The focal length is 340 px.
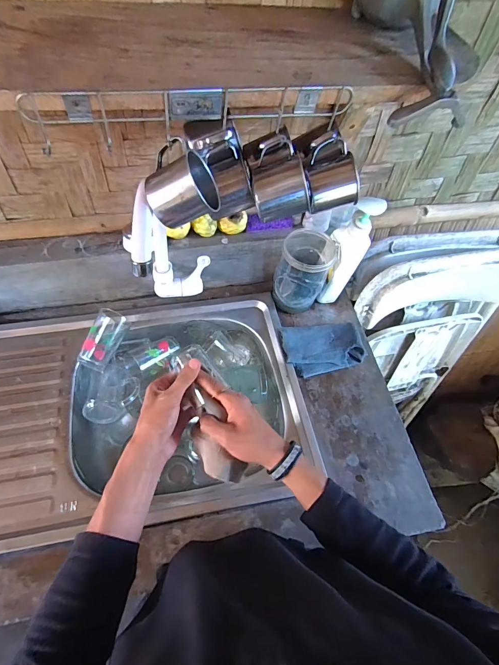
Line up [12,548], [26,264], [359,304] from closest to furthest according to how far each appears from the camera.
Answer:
[12,548]
[26,264]
[359,304]

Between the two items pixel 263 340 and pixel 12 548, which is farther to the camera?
pixel 263 340

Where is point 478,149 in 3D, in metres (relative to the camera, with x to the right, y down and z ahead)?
(0.466, -0.375, 0.744)

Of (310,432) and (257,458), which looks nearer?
(257,458)

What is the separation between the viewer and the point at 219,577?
11.88 inches

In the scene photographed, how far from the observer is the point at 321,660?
201mm

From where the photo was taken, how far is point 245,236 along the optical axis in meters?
0.679

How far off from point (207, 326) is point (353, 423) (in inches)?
13.32

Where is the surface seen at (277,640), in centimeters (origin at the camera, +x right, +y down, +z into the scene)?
(1.7, 19.5, 21.8)

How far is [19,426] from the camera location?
557 millimetres

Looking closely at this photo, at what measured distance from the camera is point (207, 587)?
28.5cm

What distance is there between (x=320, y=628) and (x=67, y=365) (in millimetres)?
576

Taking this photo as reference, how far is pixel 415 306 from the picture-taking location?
36.46 inches

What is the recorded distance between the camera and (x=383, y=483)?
0.584 meters

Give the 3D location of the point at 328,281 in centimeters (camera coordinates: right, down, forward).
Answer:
(15.7, -10.5, 71.2)

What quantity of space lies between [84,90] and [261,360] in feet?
1.695

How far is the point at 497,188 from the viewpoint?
82.5 centimetres

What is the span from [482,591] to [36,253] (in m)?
1.777

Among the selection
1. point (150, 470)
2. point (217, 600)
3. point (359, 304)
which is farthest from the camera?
point (359, 304)

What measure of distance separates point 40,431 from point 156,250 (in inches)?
14.44

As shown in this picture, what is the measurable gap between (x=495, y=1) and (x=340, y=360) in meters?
0.597

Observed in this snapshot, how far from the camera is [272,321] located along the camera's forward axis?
71.5 centimetres
